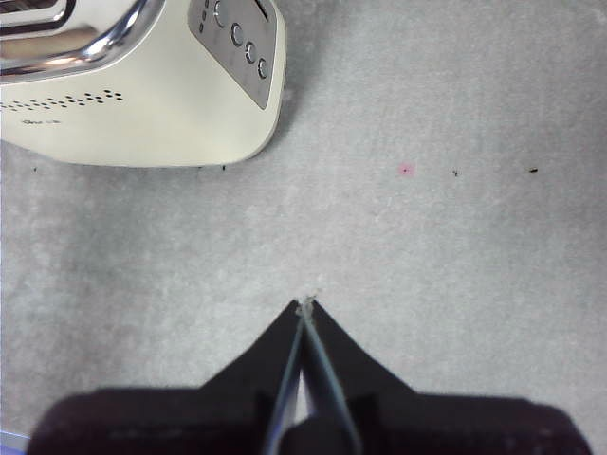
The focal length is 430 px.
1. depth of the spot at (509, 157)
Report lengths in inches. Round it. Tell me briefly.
The range from the camera to the spot at (509, 157) is 12 in.
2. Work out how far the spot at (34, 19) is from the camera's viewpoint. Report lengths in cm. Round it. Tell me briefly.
In camera coordinates, the spot at (34, 19) has a depth of 22 cm.
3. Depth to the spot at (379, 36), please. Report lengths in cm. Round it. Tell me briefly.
The spot at (379, 36) lies at roughly 36 cm from the camera.
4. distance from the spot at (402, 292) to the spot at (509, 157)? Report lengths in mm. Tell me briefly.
The distance from the spot at (402, 292) to the spot at (509, 157) is 127 mm.
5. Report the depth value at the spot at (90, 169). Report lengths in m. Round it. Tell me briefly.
Measured from the camera, the spot at (90, 169) is 0.43 m away.
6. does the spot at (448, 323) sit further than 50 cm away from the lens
No.
